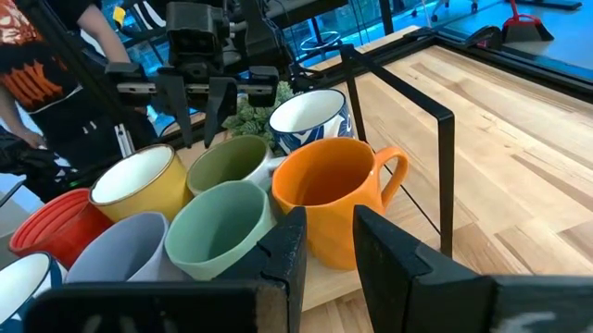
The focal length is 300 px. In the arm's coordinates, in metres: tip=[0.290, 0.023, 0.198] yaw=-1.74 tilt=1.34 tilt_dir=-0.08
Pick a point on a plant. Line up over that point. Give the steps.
Plant: at (251, 109)
Where the gripper would land: below the picture
Error right in the picture: about -0.110 m
Error up in the picture: about 0.304 m
Picture right, in the arm's axes = (cos(yaw), sin(yaw)) = (cos(-1.74), sin(-1.74)) = (-0.168, -0.986)
Picture up, in the arm's axes = (-sin(yaw), cos(yaw)) = (0.986, -0.168)
Move = error right * picture right + error up * picture up = -0.110 * (-0.168, -0.986) + 0.304 * (0.986, -0.168) = (0.318, 0.057) m
Target = tip + move = (0.290, 0.023) + (0.318, 0.057) = (0.608, 0.080) m
Distance to move = sqrt(0.318^2 + 0.057^2) = 0.323 m
Already lined up (within 0.02 m)? 0.323 >= 0.02, so no
